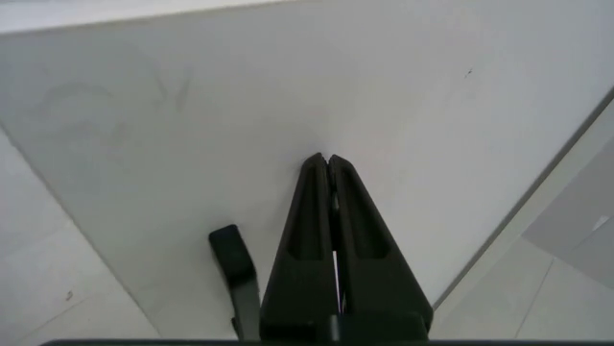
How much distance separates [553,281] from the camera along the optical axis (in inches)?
31.79

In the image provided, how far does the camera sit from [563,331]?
0.712 meters

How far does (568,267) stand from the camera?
83.6 cm

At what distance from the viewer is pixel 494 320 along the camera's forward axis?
0.724 meters
